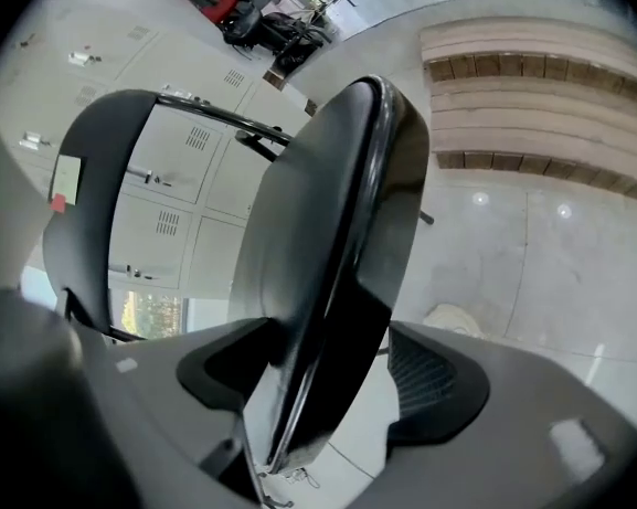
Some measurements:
quick check: point (x=316, y=91) or point (x=287, y=120) closer to cam?
A) point (x=316, y=91)
B) point (x=287, y=120)
B

How far into the scene is point (x=240, y=224), counting from the camera?
A) 111.4 cm
B) 31.4 cm
C) 59.1 cm
C

what depth is point (x=452, y=163) at
A) 59.8 cm
B) 40.9 cm
B

Need depth of point (x=204, y=129) from the camera.
A) 23.3 cm
B) 40.7 cm
B

If I'm looking through this camera, how far away is point (x=191, y=245)?
A) 92.1 cm
B) 48.7 cm
C) 174.3 cm
B

I want to know how far point (x=198, y=311) is from the camera.
A) 137.7 cm
B) 202.4 cm
C) 93.6 cm
C

From point (x=204, y=129), how far is point (x=191, y=245)?
A) 9.1 cm
B) 18.8 cm
C) 38.9 cm
C

